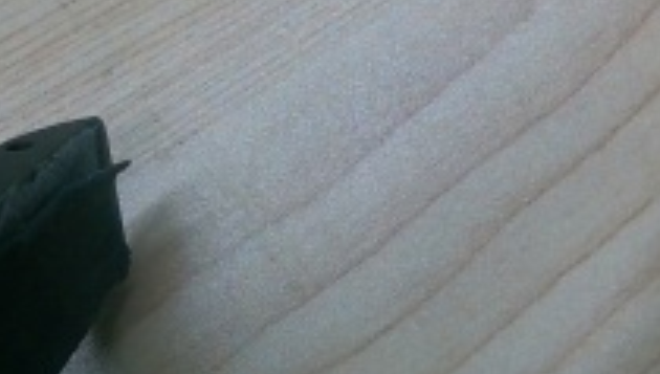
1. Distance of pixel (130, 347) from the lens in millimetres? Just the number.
113
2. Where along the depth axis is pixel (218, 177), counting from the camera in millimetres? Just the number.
120
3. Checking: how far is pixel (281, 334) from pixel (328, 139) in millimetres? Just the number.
34
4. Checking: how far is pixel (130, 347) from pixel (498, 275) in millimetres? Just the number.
60
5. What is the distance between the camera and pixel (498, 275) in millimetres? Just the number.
111
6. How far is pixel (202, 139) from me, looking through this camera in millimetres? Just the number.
121
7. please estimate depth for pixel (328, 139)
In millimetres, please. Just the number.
121
